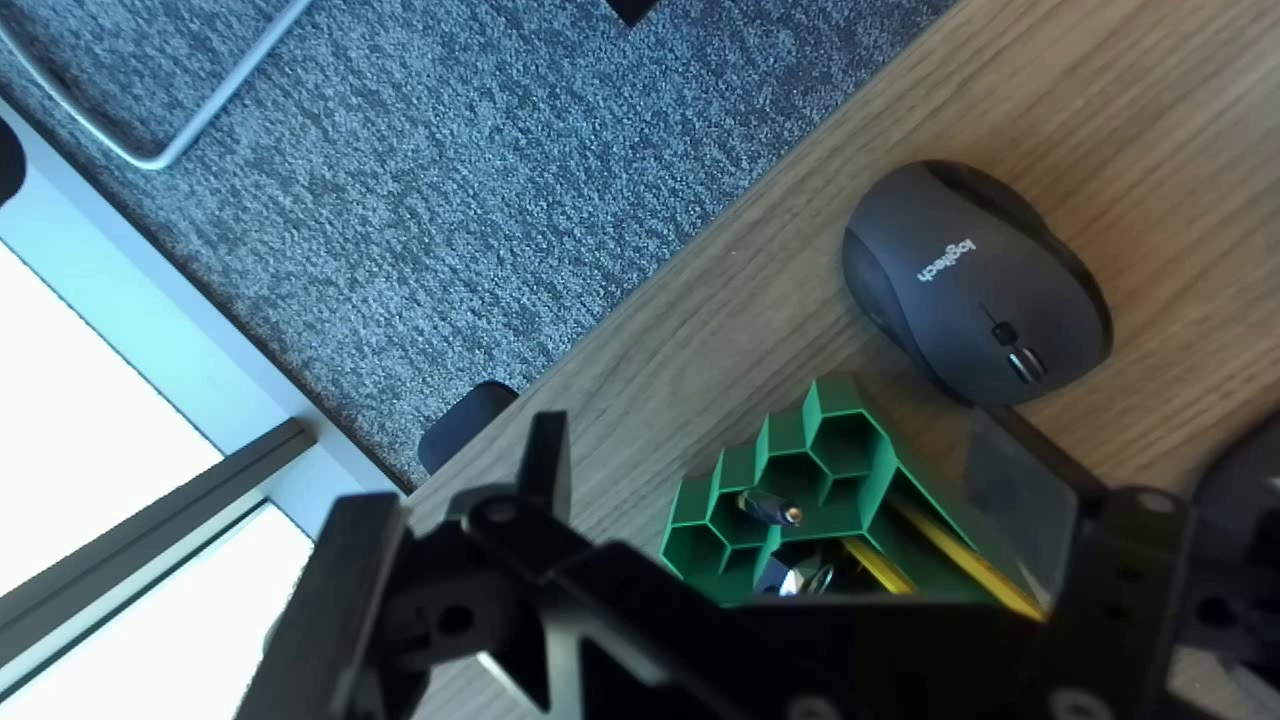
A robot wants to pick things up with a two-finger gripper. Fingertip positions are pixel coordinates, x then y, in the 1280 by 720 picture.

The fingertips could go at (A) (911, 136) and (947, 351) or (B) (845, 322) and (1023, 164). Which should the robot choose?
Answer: B

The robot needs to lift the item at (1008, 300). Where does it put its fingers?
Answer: [[875, 349], [1060, 214]]

